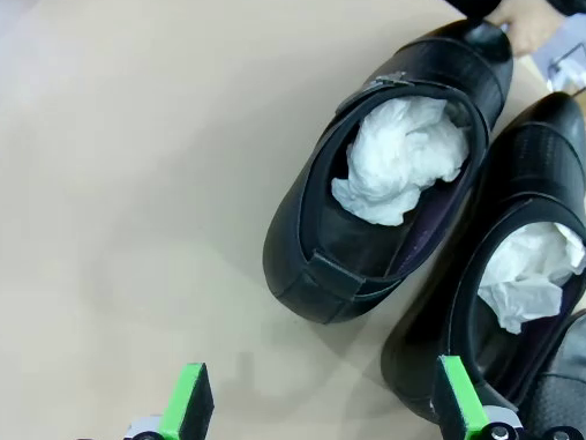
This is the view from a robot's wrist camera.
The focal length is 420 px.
Which is more close to camera, the surface at (417, 96) or the surface at (195, 293)?
surface at (417, 96)
Checking: how far is the surface at (437, 187) from my camera right now in centimeters?
22.1
What's the 3D distance the surface at (197, 201) to the surface at (234, 372) in centimeters?
10.8
I'm wondering how far the surface at (417, 96) is from the surface at (126, 255). Use centimeters.
19.4
How far away from the viewer does the surface at (65, 325) sit in centimeters?
23.6
Please report the distance between the lens and the surface at (234, 372). Use centimeters.
24.1
